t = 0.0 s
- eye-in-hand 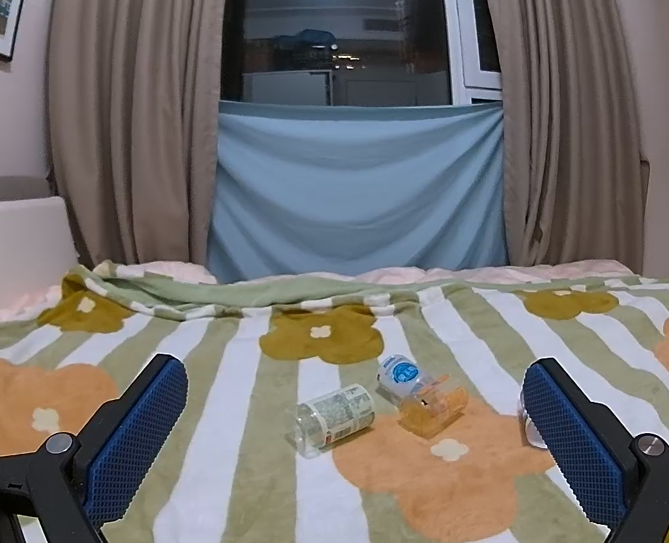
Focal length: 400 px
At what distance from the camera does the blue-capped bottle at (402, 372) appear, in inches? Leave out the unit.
21.9
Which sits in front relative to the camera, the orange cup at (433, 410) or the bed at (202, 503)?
bed
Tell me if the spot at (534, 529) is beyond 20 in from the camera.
no
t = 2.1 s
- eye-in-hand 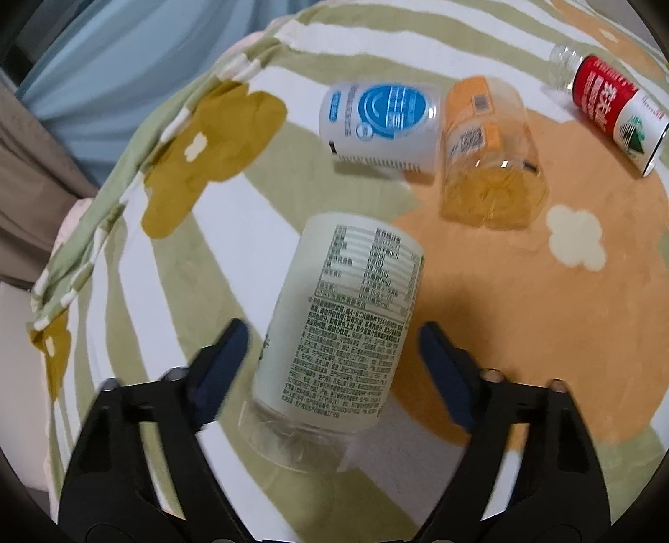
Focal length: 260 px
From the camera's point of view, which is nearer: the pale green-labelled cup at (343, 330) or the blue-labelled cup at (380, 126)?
pale green-labelled cup
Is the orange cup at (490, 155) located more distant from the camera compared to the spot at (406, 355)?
no
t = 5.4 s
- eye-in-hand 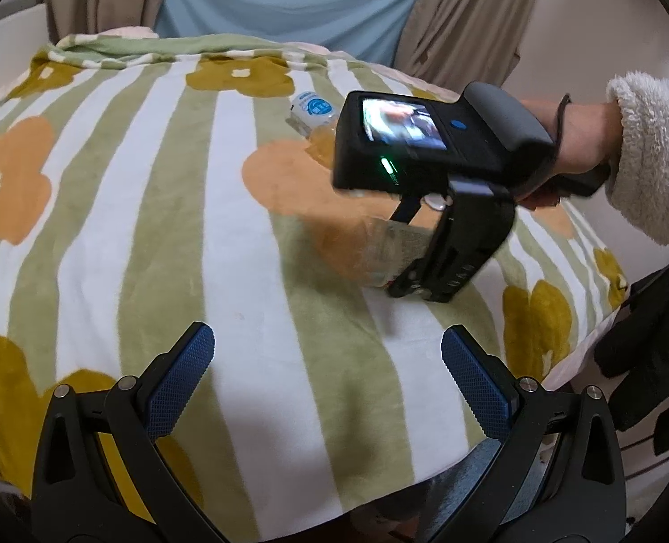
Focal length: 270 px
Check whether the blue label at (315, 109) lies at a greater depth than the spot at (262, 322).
yes
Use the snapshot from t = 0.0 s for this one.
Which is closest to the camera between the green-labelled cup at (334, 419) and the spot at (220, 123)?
green-labelled cup at (334, 419)
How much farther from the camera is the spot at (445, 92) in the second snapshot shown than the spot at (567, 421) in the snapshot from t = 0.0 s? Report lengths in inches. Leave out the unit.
4.0
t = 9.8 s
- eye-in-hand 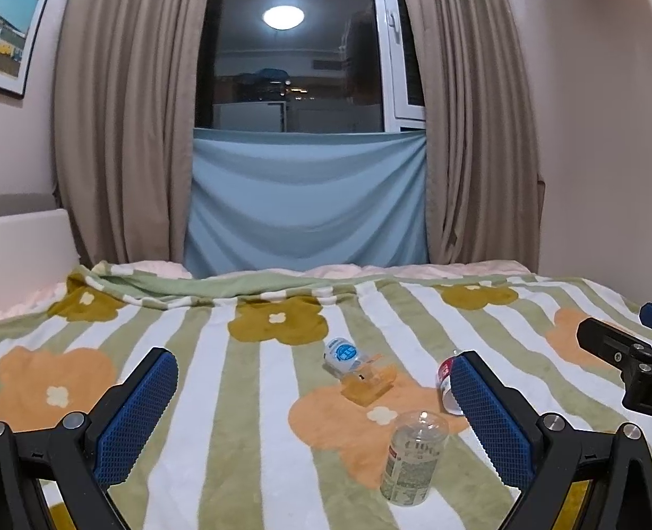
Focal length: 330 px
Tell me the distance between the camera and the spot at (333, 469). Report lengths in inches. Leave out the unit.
13.9
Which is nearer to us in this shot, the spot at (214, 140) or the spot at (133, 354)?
spot at (133, 354)
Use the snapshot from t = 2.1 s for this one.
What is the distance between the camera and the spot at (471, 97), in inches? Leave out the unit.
4.2
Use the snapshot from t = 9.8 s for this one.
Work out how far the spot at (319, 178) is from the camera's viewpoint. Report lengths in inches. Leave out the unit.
53.0
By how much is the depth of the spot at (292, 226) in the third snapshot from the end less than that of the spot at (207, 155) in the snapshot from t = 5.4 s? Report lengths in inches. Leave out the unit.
4.4
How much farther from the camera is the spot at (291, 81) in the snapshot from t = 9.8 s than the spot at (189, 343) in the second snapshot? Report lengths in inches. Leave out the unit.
45.6
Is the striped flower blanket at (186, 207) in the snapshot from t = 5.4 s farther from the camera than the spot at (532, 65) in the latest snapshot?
no
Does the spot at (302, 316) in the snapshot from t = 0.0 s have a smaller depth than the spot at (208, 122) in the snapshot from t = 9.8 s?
yes
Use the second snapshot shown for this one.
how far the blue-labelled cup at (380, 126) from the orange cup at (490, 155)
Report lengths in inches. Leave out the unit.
2.5
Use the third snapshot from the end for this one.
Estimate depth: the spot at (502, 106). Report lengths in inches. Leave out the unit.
3.9
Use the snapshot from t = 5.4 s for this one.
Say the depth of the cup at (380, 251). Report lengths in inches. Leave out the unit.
8.2
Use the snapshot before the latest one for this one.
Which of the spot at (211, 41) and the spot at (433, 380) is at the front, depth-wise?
spot at (433, 380)
